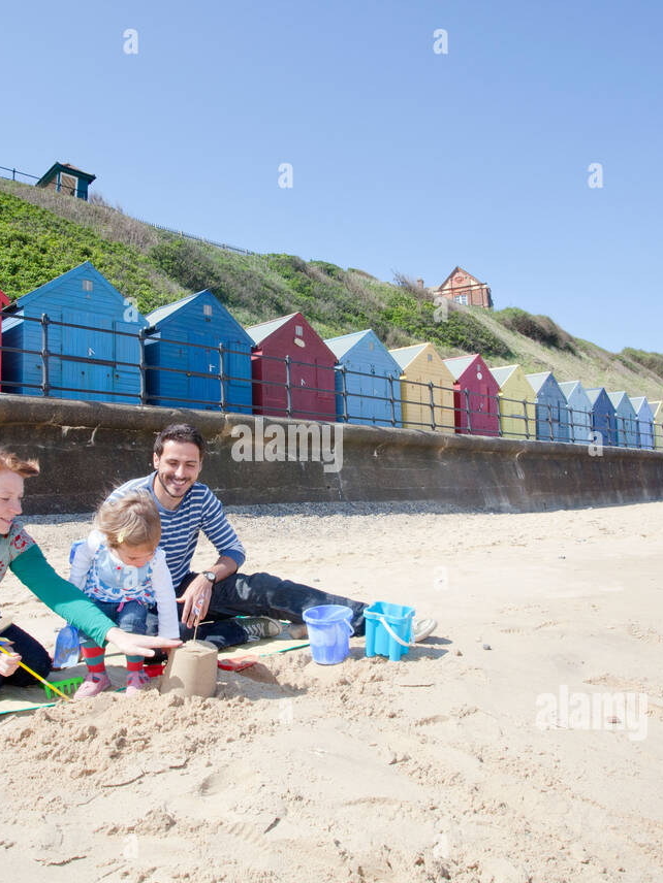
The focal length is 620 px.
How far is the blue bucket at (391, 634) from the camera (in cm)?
298.4
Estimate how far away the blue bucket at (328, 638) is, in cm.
294.7
